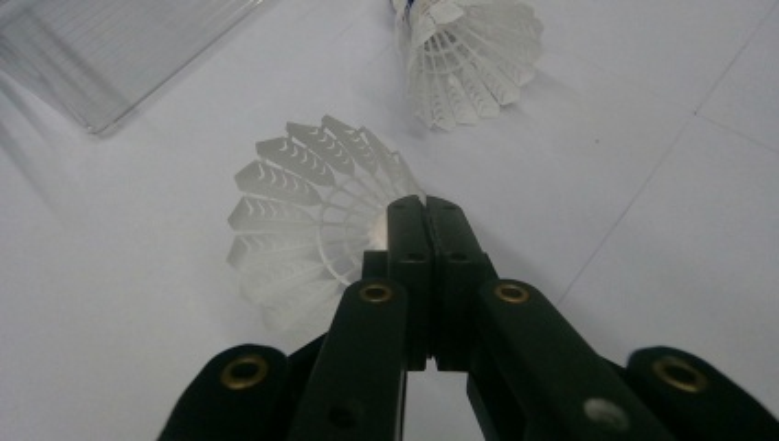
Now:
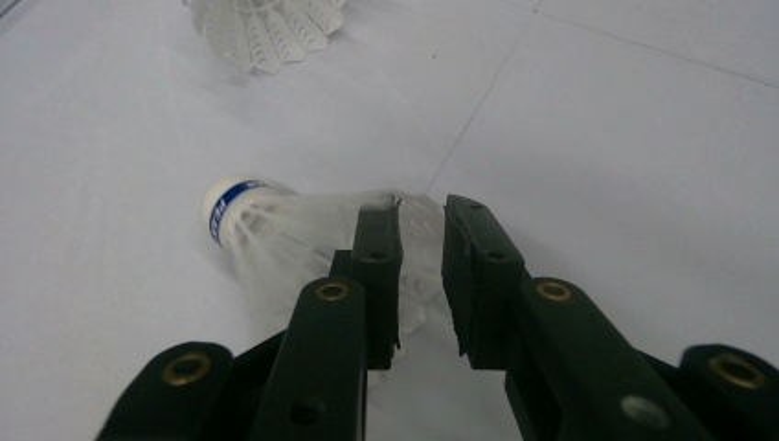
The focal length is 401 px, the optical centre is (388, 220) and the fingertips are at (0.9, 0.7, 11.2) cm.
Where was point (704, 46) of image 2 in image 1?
out of view
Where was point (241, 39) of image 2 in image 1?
[426, 98]
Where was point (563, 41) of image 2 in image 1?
[719, 145]
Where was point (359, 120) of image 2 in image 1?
[525, 189]
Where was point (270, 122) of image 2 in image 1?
[445, 176]
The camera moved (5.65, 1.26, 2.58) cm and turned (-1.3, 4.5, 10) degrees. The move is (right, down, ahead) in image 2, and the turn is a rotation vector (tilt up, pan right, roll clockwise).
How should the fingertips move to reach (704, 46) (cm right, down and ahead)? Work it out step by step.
In image 1: out of view, so can't triangulate
Depth ≈ 15.7 cm
Right of the camera ≈ 12.5 cm
Down from the camera ≈ -6.9 cm
Offset = (right, down, depth) − fingertips = (12.5, -6.9, 15.7) − (0.9, 0.7, 11.2) = (11.6, -7.6, 4.5) cm
Between the fingers? no
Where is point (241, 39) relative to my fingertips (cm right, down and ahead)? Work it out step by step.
In image 1: (426, 98)
Lens distortion: small
Without the rotation = (426, 98) rotated by (1.3, -4.5, -10) degrees = (372, 86)
Disparity in x = 372 − 241 = 131 px
Pixels from centre = 372 − 388 = -16 px
Depth = (focal length × move right − pixels from centre × move ahead) ÷ disparity = (401 × 5.65 − (-16) × 2.58) ÷ 131 = (2265.65 − (-41.28)) ÷ 131 = 2306.93 ÷ 131 = 17.6 cm
Right of the camera = (x − centre x) × depth ÷ focal length = (241 − 388) × 17.6 ÷ 401 = -6.5 cm
Down from the camera = (y − centre y) × depth ÷ focal length = (39 − 220) × 17.6 ÷ 401 = -7.9 cm
Offset = (right, down, depth) − fingertips = (-6.5, -7.9, 17.6) − (0.9, 0.7, 11.2) = (-7.4, -8.6, 6.4) cm
Between the fingers? no
